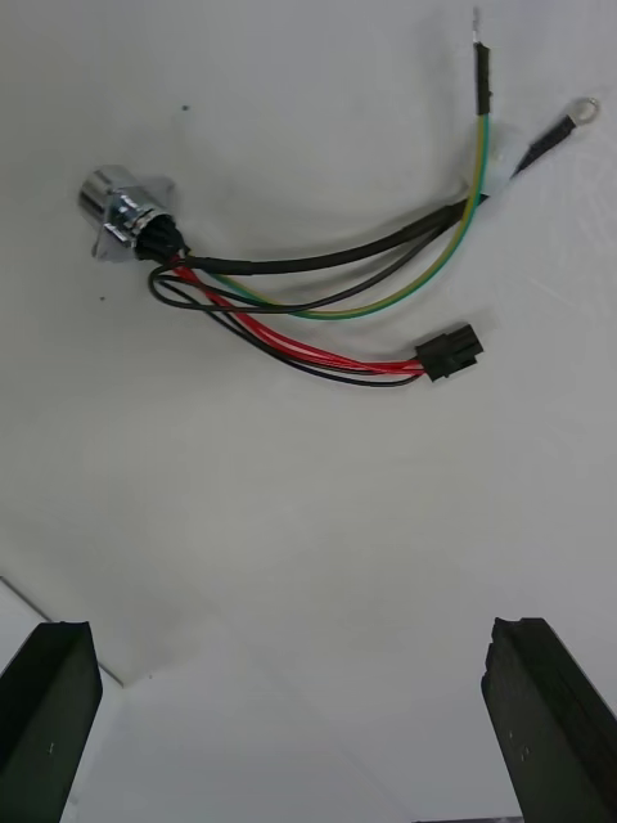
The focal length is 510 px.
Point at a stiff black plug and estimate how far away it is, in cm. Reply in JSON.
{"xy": [450, 350], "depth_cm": 22.2}
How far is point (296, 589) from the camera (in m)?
0.31
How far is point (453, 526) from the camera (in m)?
0.27
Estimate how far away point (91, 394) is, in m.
0.26
